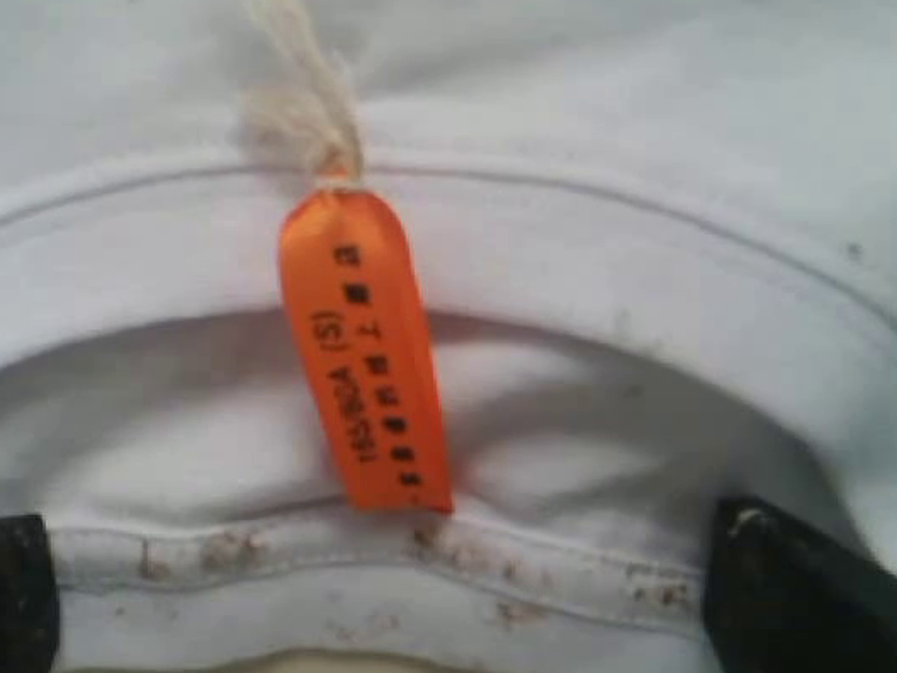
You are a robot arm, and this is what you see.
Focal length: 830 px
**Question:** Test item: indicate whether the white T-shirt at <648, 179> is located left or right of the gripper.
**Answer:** right

